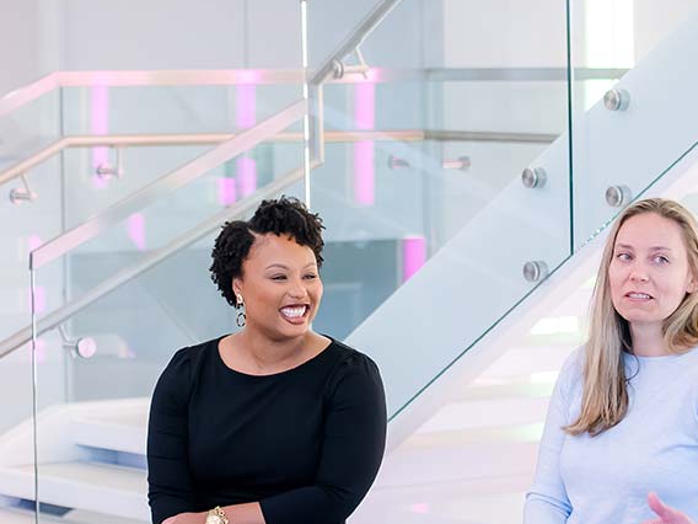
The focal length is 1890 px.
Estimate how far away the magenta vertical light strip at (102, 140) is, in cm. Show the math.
Opposite edges: (97, 85), (105, 184)
Actual size ≈ 37.6 cm
Apparent size = √((105 - 97)² + (184 - 85)²) = 99 px
Depth = focal length · actual size / apparent size = 1890 · 37.6 / 99 = 717.8 cm
